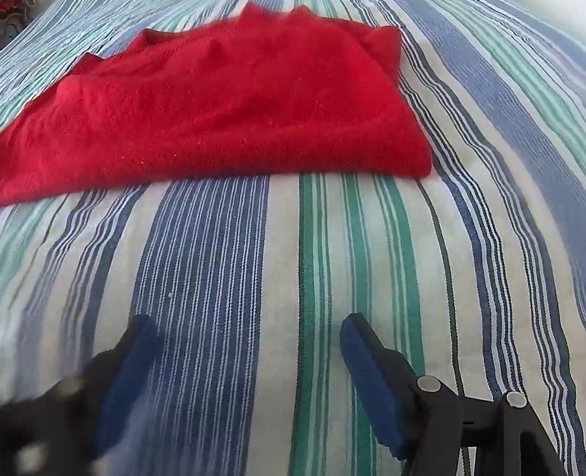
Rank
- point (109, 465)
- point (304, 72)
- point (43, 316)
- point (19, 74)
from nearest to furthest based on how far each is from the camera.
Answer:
point (109, 465) < point (43, 316) < point (304, 72) < point (19, 74)

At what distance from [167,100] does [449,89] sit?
0.658ft

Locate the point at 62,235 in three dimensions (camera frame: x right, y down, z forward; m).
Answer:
(-0.113, -0.001, 0.133)

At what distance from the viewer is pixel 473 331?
10.4cm

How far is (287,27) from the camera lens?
245 mm

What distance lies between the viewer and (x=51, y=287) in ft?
0.371

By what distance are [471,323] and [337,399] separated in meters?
0.057

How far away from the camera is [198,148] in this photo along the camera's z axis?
0.524 ft

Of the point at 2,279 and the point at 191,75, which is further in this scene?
the point at 191,75

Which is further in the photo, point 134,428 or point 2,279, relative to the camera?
point 2,279

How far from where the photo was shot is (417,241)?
13.0 cm

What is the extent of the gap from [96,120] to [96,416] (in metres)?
0.208

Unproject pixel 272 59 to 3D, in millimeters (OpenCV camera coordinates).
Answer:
(-12, -130, 214)

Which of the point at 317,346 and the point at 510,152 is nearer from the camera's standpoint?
the point at 317,346

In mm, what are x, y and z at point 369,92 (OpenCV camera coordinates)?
(47, -84, 174)

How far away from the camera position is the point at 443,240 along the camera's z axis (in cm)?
12.9

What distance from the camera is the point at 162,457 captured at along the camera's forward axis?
0.082 meters

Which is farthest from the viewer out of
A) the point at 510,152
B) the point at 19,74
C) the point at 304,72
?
the point at 19,74

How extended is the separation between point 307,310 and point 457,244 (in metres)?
0.070

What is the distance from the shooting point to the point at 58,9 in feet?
2.753

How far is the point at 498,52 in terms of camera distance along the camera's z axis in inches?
9.49

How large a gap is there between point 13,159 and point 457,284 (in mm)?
296

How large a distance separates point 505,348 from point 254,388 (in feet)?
0.300
